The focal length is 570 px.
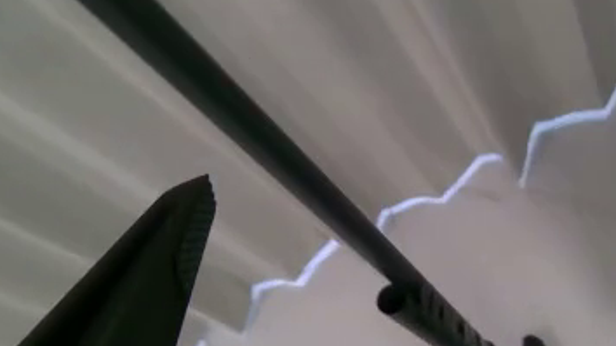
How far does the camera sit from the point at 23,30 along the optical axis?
84.5 centimetres

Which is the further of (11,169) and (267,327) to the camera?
(267,327)

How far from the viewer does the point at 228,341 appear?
56.22 inches

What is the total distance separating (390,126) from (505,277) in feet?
1.28

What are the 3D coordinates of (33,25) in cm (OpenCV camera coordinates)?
(-37.0, -20.2, 84.2)

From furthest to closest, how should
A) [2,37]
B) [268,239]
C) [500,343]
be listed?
[268,239] → [500,343] → [2,37]

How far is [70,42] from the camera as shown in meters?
0.87

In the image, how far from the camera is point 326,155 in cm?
115.1

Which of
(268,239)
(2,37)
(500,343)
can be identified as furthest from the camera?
(268,239)

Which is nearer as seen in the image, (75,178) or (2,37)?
(2,37)

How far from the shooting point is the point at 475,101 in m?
1.09

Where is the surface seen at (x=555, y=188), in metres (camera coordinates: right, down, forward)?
(0.535, 0.032, 1.153)

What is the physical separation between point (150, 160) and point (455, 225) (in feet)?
2.14

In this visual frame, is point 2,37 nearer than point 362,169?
Yes

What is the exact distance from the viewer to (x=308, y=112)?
1062 mm

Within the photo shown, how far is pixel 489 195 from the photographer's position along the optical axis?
1234 mm

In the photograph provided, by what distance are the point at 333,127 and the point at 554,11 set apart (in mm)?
462

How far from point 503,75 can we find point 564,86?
0.16m

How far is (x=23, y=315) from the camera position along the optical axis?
1.24 m

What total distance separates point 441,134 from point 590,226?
1.179ft

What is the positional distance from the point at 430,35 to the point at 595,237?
51.8 cm

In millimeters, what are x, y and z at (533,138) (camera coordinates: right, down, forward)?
(513, -80, 1228)

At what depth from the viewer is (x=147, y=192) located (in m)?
1.10
